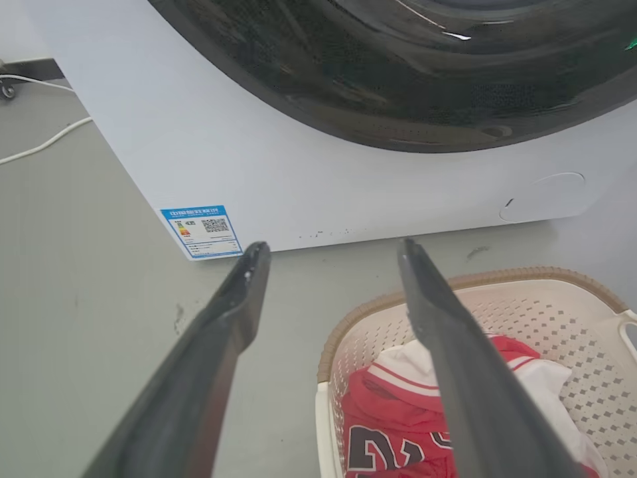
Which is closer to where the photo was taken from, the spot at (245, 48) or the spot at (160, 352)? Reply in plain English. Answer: The spot at (245, 48) is in front.
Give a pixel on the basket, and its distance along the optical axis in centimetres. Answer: (536, 312), 36 centimetres
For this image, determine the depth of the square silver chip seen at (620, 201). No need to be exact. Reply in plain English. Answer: I can't spot any square silver chip.
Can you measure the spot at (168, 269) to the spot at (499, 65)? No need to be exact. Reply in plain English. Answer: 50 centimetres or so.
